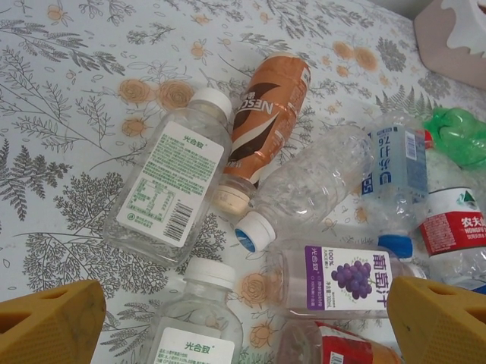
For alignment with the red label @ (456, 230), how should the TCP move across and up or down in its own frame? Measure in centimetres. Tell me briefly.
Move 22.1 cm to the right and 10.5 cm down.
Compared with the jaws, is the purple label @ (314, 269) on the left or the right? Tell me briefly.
Going by the photo, right.
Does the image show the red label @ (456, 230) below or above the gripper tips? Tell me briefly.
In the image, the red label @ (456, 230) is above the gripper tips.
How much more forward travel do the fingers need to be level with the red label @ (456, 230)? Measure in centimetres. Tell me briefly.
18.8 cm more.
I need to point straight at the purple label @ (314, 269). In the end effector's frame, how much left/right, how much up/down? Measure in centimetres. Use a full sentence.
The gripper should go 6.0 cm to the right and 10.4 cm down.
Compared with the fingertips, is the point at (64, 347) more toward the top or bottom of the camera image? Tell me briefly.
The point at (64, 347) is nearer the bottom of the camera image than the fingertips.
